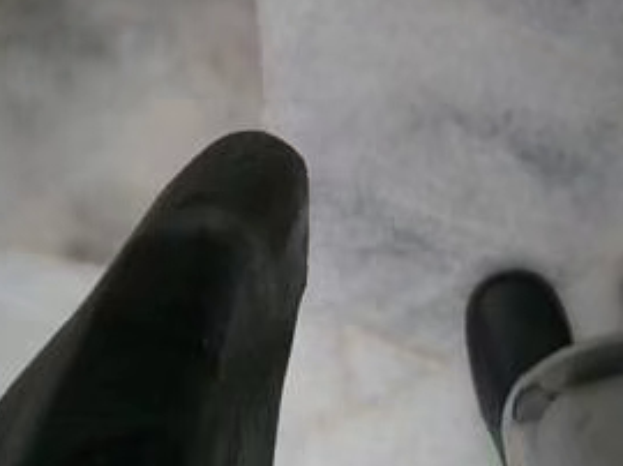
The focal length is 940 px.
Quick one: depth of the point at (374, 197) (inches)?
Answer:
Estimated at 25.2 inches.
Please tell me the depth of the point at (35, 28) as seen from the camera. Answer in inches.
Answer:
Looks like 26.0 inches.
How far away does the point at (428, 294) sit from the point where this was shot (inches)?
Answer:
About 25.3 inches from the camera.
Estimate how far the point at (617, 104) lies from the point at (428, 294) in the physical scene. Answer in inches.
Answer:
The distance is about 7.1 inches.
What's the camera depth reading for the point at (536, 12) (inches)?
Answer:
Maybe 23.8 inches.
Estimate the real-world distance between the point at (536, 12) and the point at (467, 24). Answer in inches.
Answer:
Close to 1.9 inches.
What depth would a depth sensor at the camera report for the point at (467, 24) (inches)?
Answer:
About 24.2 inches from the camera.
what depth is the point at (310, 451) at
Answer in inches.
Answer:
It's about 26.4 inches away.
